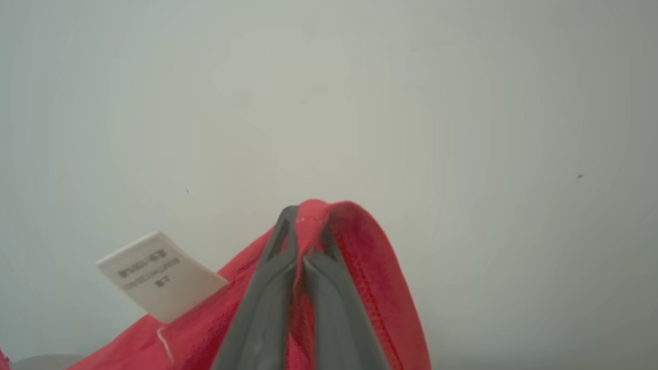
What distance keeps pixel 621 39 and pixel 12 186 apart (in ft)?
3.616

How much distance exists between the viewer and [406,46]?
16.49 inches

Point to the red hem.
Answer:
(367,257)

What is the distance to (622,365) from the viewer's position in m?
0.412

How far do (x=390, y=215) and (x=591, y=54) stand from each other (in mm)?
309

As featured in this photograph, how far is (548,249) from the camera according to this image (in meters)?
0.416

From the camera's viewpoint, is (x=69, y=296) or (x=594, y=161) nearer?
(x=594, y=161)

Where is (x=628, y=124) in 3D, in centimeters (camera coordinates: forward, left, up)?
(37.6, -36.3, 7.4)

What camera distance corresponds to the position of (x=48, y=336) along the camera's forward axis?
68.1 cm

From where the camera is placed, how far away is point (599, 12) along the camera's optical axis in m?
0.366

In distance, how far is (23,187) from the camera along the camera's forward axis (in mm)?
617

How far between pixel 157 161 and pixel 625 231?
71.3 cm

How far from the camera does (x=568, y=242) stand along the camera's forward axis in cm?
40.9

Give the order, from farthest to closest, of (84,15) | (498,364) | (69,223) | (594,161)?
(69,223) → (84,15) → (498,364) → (594,161)

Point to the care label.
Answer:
(159, 275)

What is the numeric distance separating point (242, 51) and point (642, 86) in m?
0.520

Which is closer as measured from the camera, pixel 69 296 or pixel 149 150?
pixel 149 150

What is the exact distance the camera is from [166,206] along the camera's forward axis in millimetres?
543

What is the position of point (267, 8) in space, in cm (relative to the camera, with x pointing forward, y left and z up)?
(44.9, 8.9, 25.4)
